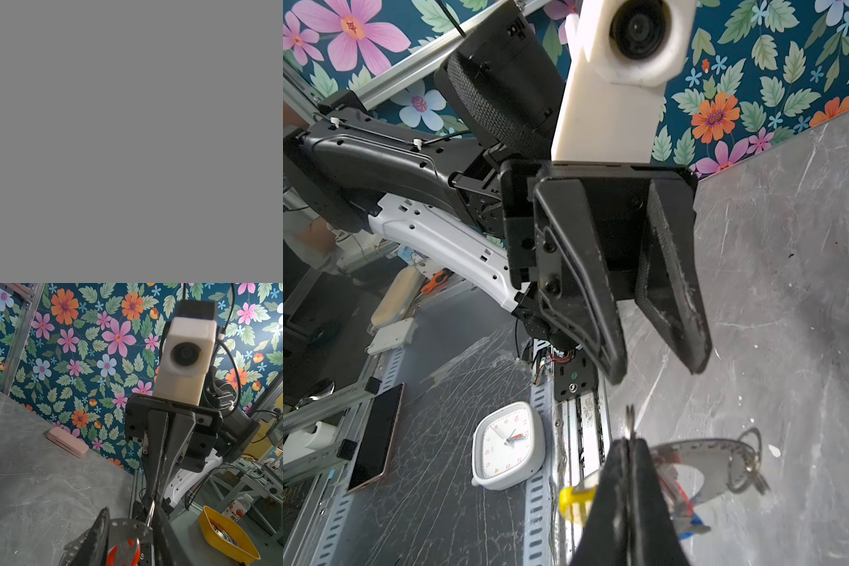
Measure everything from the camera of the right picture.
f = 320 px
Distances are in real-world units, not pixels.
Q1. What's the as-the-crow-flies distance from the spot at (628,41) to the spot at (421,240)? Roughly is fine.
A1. About 377 millimeters.

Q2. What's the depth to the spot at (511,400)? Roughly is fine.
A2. About 551 millimeters.

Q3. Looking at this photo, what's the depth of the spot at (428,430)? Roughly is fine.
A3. About 612 millimeters.

